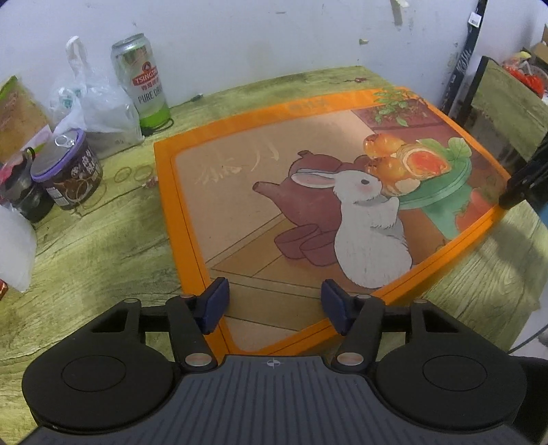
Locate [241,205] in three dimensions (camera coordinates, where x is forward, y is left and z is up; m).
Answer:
(0.208, 0.026, 0.016)

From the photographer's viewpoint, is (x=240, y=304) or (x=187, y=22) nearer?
(x=240, y=304)

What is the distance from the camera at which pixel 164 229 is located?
265 millimetres

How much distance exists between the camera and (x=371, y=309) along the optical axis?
89 millimetres

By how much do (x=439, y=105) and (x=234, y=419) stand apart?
3.566 ft

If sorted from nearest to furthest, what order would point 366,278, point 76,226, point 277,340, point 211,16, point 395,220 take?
point 277,340 < point 366,278 < point 395,220 < point 76,226 < point 211,16

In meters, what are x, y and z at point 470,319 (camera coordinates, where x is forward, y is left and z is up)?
(0.188, -0.196, -0.095)

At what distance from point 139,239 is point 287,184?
173 millimetres

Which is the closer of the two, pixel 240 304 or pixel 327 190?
pixel 240 304

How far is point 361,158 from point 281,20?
346 mm

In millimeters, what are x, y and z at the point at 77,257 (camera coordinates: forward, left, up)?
(246, 240, -39)

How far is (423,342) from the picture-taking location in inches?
2.43

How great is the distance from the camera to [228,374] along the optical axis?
56 millimetres

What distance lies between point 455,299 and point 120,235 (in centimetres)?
36.9

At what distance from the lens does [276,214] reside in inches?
7.95

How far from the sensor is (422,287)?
174mm

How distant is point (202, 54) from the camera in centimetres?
36.5

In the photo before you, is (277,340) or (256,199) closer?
(277,340)

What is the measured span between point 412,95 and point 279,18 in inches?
10.91

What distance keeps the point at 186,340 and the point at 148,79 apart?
381mm

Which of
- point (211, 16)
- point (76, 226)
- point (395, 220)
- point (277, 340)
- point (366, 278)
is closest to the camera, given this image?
point (277, 340)

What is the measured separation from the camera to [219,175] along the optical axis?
226 mm

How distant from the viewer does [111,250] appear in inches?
9.85
